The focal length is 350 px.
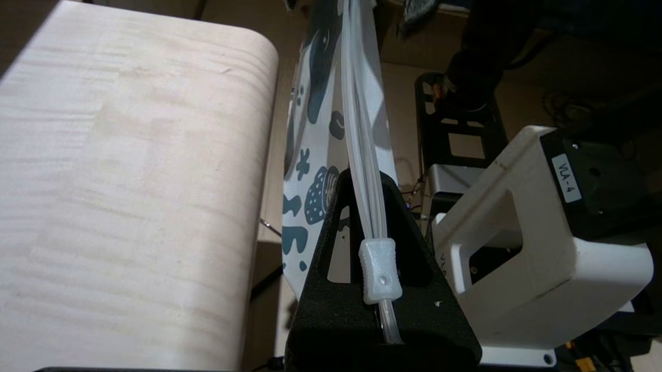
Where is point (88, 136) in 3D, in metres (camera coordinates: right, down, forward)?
(-0.185, -0.038, 0.266)

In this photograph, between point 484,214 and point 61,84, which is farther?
point 484,214

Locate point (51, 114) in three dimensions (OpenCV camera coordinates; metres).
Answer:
(-0.218, -0.056, 0.272)

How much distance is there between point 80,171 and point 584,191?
358mm

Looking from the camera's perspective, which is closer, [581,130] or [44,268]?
[44,268]

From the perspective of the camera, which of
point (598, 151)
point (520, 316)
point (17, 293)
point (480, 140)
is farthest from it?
point (480, 140)

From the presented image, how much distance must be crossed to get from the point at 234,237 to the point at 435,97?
48.2cm

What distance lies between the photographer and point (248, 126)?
1.005ft

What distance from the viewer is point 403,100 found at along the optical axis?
142.8 centimetres

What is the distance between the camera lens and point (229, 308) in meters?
0.231

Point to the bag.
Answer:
(312, 152)

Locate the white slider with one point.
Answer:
(380, 269)

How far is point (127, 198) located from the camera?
246mm

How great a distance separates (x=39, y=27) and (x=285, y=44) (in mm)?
1341

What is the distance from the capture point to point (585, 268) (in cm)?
23.2

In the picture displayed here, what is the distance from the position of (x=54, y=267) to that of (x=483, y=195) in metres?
0.368

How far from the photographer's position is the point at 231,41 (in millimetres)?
351

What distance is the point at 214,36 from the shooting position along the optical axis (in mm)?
350

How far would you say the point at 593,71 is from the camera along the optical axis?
152.6 cm
